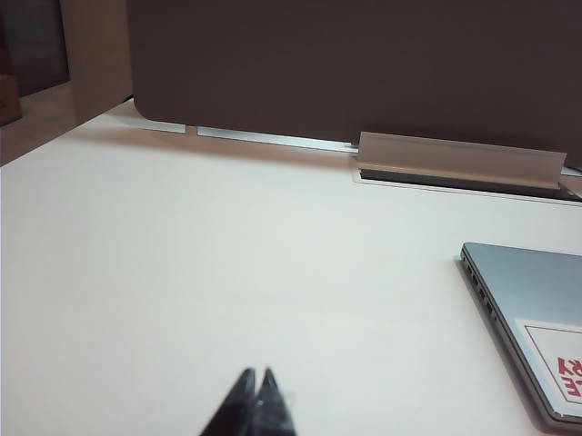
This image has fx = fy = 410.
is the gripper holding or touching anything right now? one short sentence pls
The gripper isn't holding anything.
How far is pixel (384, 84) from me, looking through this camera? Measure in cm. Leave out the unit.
71.3
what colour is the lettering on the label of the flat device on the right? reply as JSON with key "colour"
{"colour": "red"}
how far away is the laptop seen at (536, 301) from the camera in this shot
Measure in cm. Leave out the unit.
38.2
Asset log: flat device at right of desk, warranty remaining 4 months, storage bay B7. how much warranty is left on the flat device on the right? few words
4 months
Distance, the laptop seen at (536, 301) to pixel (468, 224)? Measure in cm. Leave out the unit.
19.0
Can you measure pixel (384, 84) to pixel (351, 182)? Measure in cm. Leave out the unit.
19.2
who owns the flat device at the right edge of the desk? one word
Unknown
